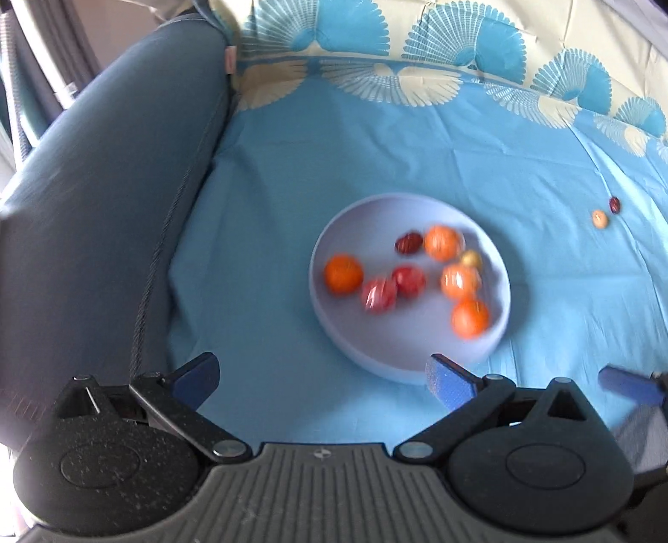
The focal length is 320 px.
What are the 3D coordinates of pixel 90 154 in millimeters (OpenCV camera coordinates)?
(-222, -109, 213)

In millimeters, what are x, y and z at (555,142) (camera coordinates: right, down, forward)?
(402, -235, 438)

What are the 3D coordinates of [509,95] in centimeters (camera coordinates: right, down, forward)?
(35.2, -35.1, 49.0)

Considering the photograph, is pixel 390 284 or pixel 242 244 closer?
pixel 390 284

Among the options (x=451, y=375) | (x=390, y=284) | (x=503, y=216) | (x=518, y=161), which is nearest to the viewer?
(x=451, y=375)

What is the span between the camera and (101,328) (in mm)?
191

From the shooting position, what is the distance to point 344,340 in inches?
9.87

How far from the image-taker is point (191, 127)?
352 mm

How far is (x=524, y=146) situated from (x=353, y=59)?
33.8 centimetres

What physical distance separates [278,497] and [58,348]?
0.208 metres

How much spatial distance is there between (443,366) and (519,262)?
0.884 feet

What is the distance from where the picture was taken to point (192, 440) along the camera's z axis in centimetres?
6.0

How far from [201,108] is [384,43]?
1.129 feet

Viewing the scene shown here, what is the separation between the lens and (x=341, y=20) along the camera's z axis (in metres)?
0.429

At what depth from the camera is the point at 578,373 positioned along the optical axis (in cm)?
25.3

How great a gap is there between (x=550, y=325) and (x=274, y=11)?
2.039 ft

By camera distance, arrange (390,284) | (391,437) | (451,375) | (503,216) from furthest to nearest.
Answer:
(503,216) → (390,284) → (391,437) → (451,375)

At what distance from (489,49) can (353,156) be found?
1.301ft

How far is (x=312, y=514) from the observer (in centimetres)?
4.2

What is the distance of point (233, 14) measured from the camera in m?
0.403

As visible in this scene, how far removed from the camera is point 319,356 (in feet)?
0.883

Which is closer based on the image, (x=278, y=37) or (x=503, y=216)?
(x=503, y=216)
